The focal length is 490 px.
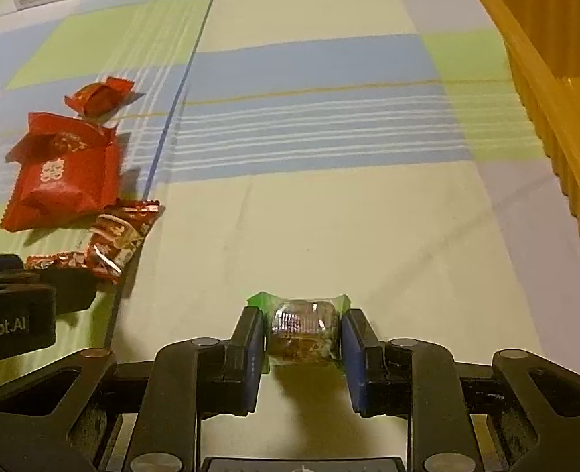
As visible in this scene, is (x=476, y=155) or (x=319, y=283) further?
(x=476, y=155)

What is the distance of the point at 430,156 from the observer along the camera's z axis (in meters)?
0.248

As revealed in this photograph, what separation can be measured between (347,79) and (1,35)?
42.9cm

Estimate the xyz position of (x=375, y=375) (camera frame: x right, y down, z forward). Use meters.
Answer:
(0.017, 0.028, 0.097)

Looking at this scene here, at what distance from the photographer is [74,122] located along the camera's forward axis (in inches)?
10.72

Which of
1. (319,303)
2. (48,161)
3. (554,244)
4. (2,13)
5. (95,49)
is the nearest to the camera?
(319,303)

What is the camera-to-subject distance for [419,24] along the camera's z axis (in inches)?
13.72

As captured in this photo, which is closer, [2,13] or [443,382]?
[443,382]

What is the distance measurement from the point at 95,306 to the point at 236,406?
0.472 ft

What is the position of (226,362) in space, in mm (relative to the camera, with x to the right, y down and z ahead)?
(-13, 25, 98)

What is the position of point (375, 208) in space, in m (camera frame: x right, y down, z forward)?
(0.039, -0.012, 0.230)

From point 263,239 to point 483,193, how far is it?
10.6 cm

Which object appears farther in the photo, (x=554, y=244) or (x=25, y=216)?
(x=25, y=216)

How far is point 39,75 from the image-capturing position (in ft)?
1.269

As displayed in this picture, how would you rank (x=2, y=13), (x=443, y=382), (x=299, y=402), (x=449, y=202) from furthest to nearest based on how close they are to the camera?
1. (x=2, y=13)
2. (x=449, y=202)
3. (x=299, y=402)
4. (x=443, y=382)

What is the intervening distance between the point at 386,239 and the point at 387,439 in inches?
3.52

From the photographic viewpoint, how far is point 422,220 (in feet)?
0.722

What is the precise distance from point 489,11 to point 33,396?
9.68 inches

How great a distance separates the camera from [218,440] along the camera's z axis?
166 millimetres

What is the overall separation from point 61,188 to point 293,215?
12.1cm

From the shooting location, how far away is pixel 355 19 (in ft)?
1.209

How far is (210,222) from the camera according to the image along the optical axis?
0.239 metres

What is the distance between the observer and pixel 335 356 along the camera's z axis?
0.134m
